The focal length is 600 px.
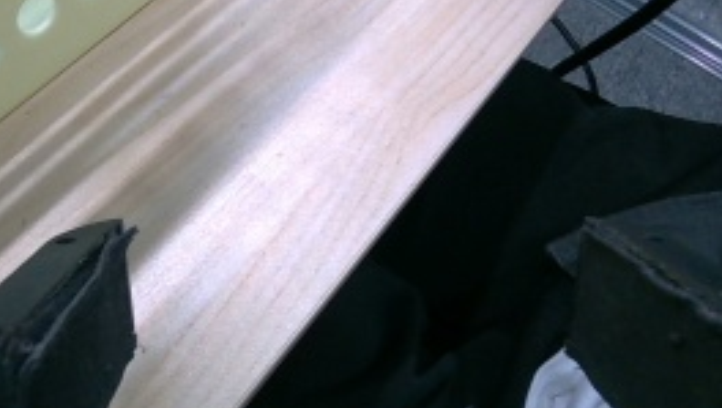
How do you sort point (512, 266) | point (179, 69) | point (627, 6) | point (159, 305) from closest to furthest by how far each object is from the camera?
point (159, 305), point (179, 69), point (512, 266), point (627, 6)

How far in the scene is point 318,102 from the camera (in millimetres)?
144

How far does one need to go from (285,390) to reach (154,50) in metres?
0.12

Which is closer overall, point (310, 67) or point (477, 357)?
point (310, 67)

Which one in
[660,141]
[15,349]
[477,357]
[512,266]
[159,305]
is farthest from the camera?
[660,141]

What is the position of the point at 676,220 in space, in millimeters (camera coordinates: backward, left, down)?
(-266, -134, 7)

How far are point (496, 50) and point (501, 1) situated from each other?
0.064ft

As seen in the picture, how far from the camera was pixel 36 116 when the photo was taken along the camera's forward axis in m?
0.12

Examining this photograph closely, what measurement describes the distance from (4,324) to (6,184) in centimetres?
6.8

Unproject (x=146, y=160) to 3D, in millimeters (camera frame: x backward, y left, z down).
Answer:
(-126, 47, -10)

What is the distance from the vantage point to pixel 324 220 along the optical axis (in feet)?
0.43

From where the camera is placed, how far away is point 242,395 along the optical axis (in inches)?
4.33

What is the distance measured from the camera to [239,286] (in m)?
0.12

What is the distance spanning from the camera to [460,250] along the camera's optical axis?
0.28 metres

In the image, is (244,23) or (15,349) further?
(244,23)

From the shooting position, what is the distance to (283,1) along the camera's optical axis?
0.512 ft

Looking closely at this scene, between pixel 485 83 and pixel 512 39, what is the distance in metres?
0.02

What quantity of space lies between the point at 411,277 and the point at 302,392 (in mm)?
107

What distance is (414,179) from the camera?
141 mm

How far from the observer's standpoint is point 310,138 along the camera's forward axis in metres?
0.14

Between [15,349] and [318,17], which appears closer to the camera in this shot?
[15,349]

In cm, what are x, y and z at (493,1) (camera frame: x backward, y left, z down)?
(-17.4, -3.7, -5.8)

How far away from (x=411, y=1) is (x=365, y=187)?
6.2 cm
